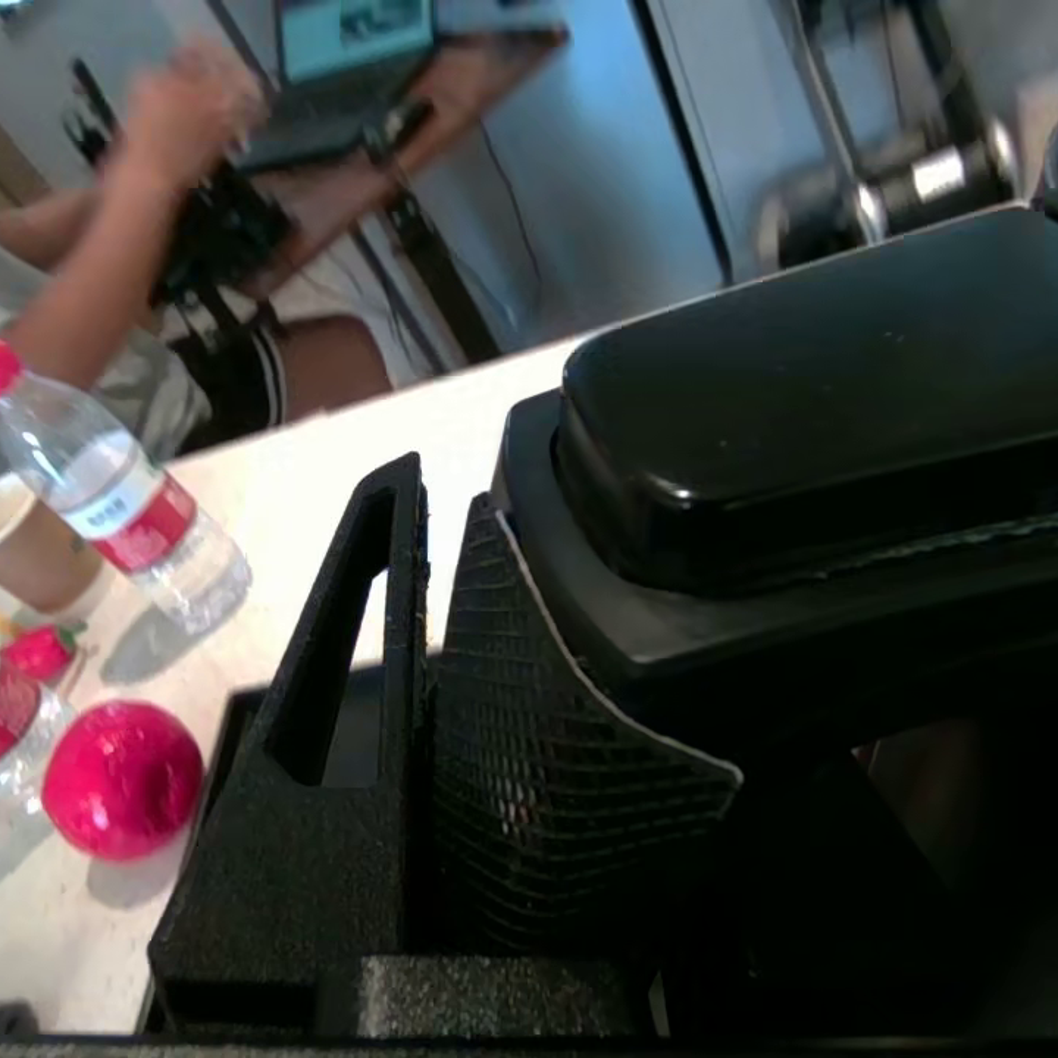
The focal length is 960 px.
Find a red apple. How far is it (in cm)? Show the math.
Location: (122, 781)
Endpoints: (89, 852), (160, 710)
Apparent size = √((160 − 89)² + (852 − 710)²) = 159 px
Physical size ≈ 7.5 cm
Distance from the camera = focal length × physical size ÷ apparent size = 960 × 7.5 ÷ 159 = 45.3 cm
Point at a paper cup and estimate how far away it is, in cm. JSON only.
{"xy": [18, 545], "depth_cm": 63.9}
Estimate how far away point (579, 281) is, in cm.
192.5
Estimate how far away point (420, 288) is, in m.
1.50
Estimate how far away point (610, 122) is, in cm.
167.3
